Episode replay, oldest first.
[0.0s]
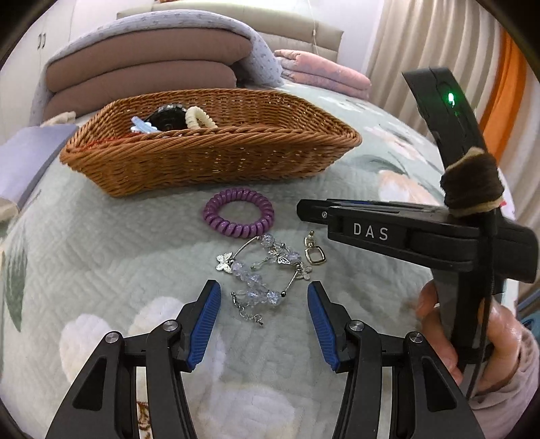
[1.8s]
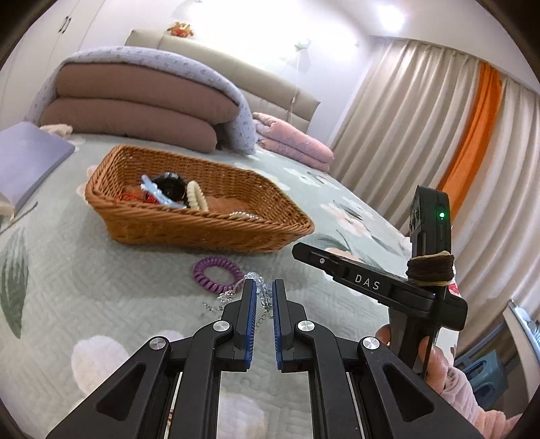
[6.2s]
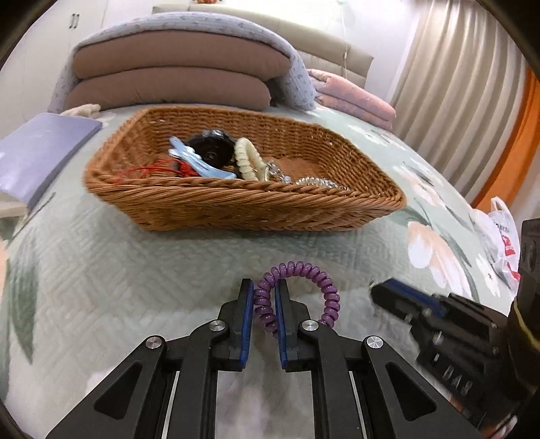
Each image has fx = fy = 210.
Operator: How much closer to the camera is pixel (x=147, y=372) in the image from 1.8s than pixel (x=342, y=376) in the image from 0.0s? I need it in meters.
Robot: 0.048
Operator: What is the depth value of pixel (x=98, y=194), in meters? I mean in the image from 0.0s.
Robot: 0.158
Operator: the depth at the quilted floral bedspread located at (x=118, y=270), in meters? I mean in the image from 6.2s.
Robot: 0.124
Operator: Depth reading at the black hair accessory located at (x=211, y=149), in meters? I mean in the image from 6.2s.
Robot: 0.177
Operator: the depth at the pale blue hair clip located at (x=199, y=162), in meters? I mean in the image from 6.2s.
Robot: 0.157
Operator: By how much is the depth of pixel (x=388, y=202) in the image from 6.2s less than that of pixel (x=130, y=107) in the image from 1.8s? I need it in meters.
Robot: 0.256
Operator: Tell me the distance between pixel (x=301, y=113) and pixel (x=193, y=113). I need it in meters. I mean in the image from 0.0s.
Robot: 0.167
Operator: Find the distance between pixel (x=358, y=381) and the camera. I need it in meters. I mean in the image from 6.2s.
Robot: 0.061
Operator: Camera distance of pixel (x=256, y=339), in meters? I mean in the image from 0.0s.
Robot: 0.108
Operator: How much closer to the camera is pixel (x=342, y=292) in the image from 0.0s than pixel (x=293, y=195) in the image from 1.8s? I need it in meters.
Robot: 0.478
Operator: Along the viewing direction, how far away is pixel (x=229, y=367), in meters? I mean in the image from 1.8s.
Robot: 0.069
